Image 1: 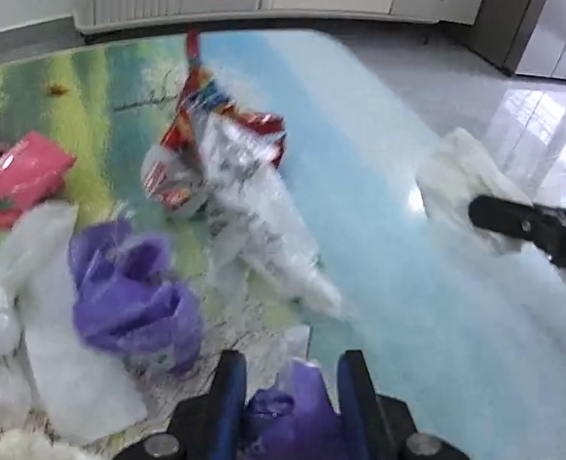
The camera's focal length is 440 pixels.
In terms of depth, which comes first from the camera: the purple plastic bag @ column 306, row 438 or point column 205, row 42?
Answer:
The purple plastic bag @ column 306, row 438.
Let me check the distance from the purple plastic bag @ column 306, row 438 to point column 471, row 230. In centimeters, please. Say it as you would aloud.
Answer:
Seventeen centimetres.
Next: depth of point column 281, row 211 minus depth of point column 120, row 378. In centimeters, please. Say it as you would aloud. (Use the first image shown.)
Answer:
Six centimetres.
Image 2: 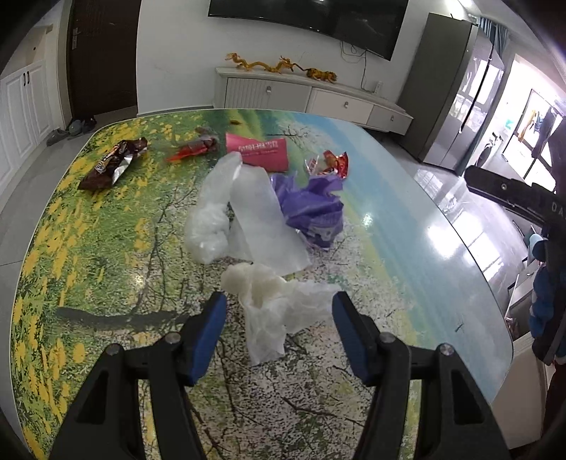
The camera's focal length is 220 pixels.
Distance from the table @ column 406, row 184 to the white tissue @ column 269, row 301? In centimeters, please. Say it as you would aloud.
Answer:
Thirty-two centimetres.
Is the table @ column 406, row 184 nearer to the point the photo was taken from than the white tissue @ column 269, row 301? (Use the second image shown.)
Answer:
No.
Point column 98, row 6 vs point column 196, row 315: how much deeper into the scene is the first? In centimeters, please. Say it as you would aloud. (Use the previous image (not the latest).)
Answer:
Ninety-nine centimetres.
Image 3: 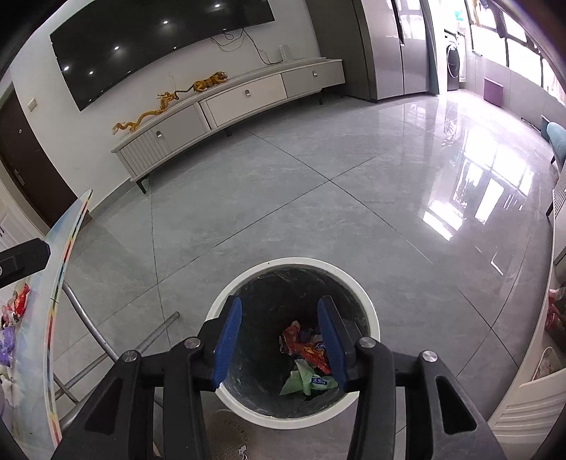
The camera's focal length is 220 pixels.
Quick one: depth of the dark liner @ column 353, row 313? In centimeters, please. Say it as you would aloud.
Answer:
Twenty-nine centimetres.
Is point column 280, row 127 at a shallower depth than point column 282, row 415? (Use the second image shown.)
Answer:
No.
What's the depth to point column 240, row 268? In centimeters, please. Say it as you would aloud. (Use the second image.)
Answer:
Thirteen centimetres.
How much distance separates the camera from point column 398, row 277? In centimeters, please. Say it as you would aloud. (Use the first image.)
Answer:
Twenty-four centimetres.
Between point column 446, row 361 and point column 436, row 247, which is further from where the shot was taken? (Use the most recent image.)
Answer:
Point column 436, row 247.
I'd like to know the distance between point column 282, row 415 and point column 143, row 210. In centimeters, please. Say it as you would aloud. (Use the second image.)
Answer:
Twenty-one centimetres.
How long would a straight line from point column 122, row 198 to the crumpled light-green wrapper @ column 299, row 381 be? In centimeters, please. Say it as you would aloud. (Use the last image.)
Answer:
One hundred seventy-six centimetres.
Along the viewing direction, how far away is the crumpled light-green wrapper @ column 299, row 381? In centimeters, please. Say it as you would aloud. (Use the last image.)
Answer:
Thirty-four centimetres.
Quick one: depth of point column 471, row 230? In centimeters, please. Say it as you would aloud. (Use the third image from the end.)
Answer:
Twenty-three centimetres.
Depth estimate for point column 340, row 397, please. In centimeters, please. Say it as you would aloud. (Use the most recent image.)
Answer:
Twenty centimetres.
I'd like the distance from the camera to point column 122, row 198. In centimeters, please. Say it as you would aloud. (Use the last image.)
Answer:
One hundred thirty-seven centimetres.
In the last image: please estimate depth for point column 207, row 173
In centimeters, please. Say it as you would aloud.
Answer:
One hundred fourteen centimetres.
